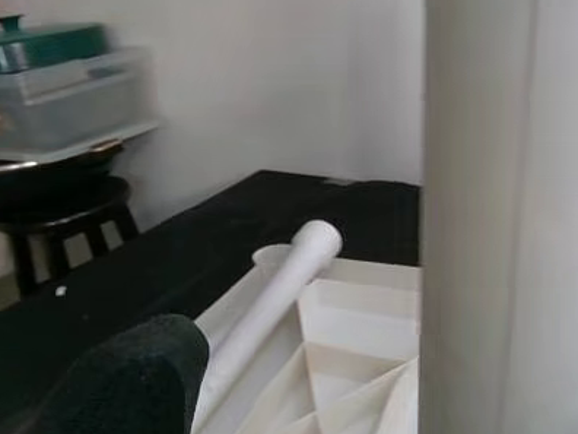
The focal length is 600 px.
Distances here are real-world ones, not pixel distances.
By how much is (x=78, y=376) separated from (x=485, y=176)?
54 mm

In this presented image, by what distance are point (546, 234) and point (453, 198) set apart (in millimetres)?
11

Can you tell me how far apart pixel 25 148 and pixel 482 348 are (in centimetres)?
95.3

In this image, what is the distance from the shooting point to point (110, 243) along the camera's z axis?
102.9 centimetres

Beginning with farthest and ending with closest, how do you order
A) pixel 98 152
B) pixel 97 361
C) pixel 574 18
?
1. pixel 98 152
2. pixel 97 361
3. pixel 574 18

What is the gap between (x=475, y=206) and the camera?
61mm

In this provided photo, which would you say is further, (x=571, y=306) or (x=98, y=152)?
(x=98, y=152)

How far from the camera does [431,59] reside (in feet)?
0.208

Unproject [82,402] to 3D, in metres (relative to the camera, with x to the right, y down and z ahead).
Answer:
(-0.024, 0.022, 0.070)

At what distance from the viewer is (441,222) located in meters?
0.066

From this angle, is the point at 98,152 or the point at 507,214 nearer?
the point at 507,214

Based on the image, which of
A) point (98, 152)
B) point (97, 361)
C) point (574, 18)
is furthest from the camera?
point (98, 152)

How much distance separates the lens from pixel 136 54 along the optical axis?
96.6cm

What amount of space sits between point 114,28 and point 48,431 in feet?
3.221

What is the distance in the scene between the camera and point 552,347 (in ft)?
0.201

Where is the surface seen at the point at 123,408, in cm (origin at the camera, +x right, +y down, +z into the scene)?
(-1.9, 2.3, 7.1)

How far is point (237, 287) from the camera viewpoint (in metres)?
0.562

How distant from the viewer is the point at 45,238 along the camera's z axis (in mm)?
956

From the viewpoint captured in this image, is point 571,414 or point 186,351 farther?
point 186,351

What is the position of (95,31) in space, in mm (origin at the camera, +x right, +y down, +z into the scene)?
(-280, -270, 931)

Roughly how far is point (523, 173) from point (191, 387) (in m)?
0.056

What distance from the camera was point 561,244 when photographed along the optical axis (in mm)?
58
